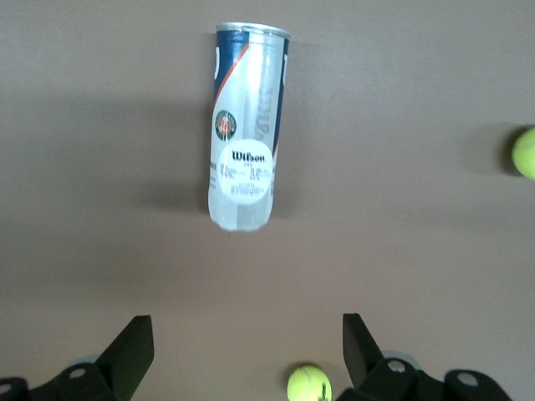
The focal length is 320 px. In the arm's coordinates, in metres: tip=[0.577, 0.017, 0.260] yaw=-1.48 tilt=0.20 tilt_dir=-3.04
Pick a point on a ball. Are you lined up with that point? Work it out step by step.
Ball: at (309, 384)
Where the gripper would land: (257, 200)
Error right in the picture ≈ 0.070 m
Error up in the picture ≈ -0.297 m
Picture right, in the arm's axes = (cos(yaw), sin(yaw)) = (cos(-1.48), sin(-1.48)) = (0.091, -0.996)
Picture up, in the arm's axes = (-sin(yaw), cos(yaw)) = (0.996, 0.091)
Move = error right × picture right + error up × picture up = 0.070 × (0.091, -0.996) + (-0.297) × (0.996, 0.091) = (-0.289, -0.097) m
Target = tip + move = (0.577, 0.017) + (-0.289, -0.097) = (0.288, -0.080) m
Length of the move = √((-0.289)² + (-0.097)²) = 0.305 m
Lined up (within 0.02 m)? 0.305 ≥ 0.02, so no
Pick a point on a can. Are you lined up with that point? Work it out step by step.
Can: at (252, 50)
Where the gripper would land: (257, 200)
Error right in the picture ≈ -0.002 m
Error up in the picture ≈ 0.148 m
Picture right, in the arm's axes = (cos(yaw), sin(yaw)) = (cos(-1.48), sin(-1.48)) = (0.091, -0.996)
Picture up, in the arm's axes = (-sin(yaw), cos(yaw)) = (0.996, 0.091)
Move = error right × picture right + error up × picture up = -0.002 × (0.091, -0.996) + 0.148 × (0.996, 0.091) = (0.147, 0.015) m
Target = tip + move = (0.577, 0.017) + (0.147, 0.015) = (0.724, 0.032) m
Length of the move = √(0.147² + 0.015²) = 0.148 m
Lined up (within 0.02 m)? 0.148 ≥ 0.02, so no
